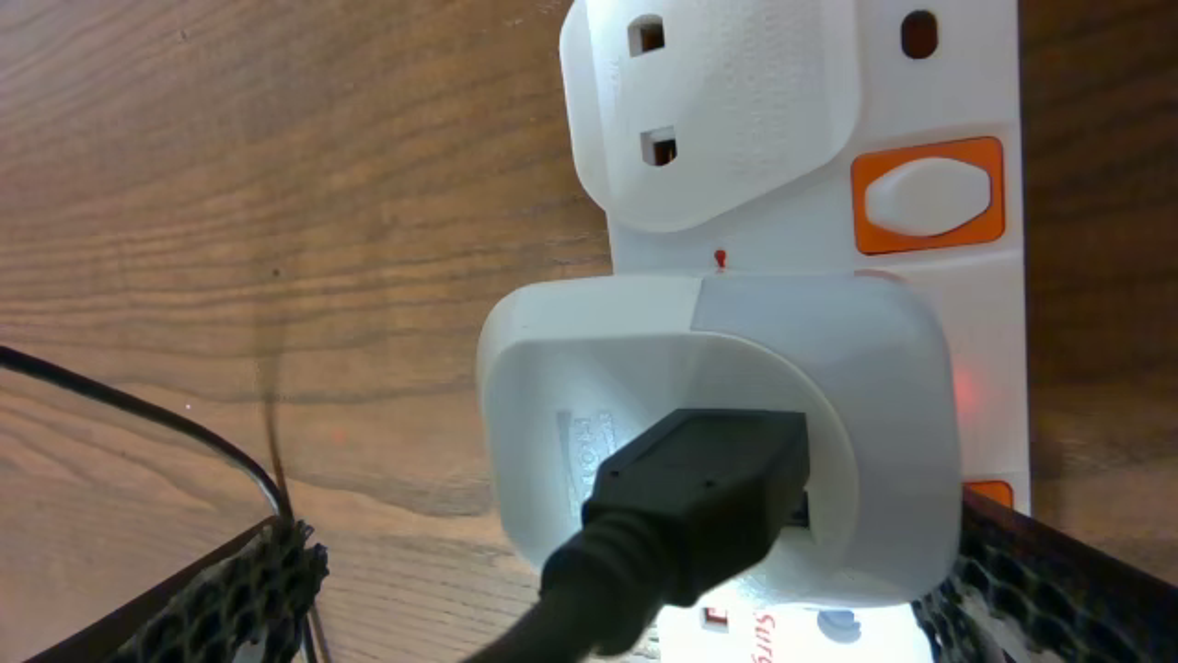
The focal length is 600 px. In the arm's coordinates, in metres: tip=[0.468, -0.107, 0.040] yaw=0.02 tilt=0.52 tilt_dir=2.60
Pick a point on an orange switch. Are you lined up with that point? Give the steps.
Orange switch: at (976, 153)
Spot straight below the gripper: (582, 547)
Gap right in the picture ~ 0.051 m
Gap up in the picture ~ 0.061 m
Picture right, in the arm's axes = (cos(yaw), sin(yaw)) = (cos(0.02), sin(0.02)) = (1.000, 0.020)
Picture up, in the arm's axes = (-sin(yaw), cos(yaw)) = (-0.020, 1.000)
Move = gap right * picture right + gap up * picture up = 0.051 * (1.000, 0.020) + 0.061 * (-0.020, 1.000) = (0.050, 0.062) m
New position = tip + move = (0.468, -0.107) + (0.050, 0.062) = (0.518, -0.045) m
Length of the move = sqrt(0.050**2 + 0.062**2) = 0.080 m
Lined up (within 0.02 m)? 0.080 >= 0.02, so no
